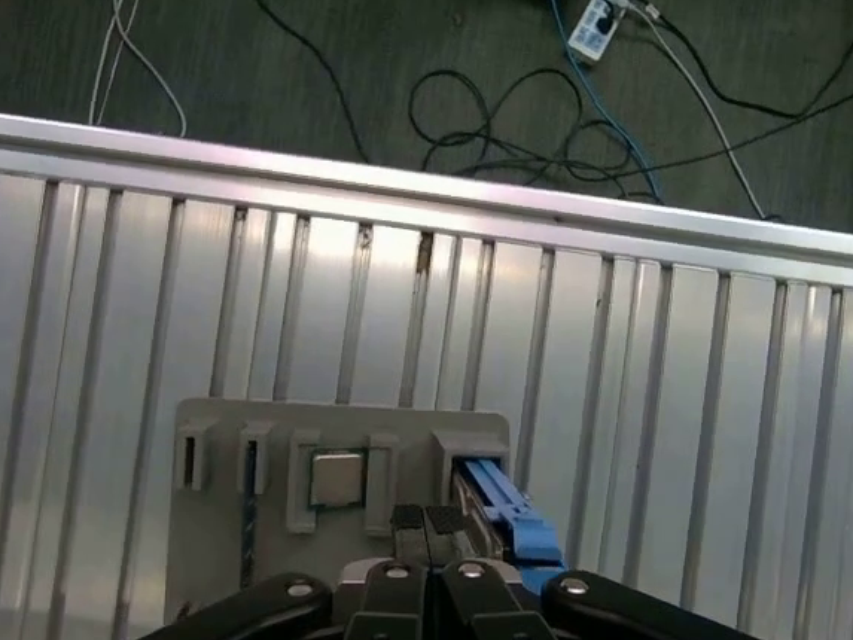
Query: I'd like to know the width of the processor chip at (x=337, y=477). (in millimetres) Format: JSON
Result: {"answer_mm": 31}
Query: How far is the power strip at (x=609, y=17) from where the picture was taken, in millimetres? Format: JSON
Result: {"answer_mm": 1227}
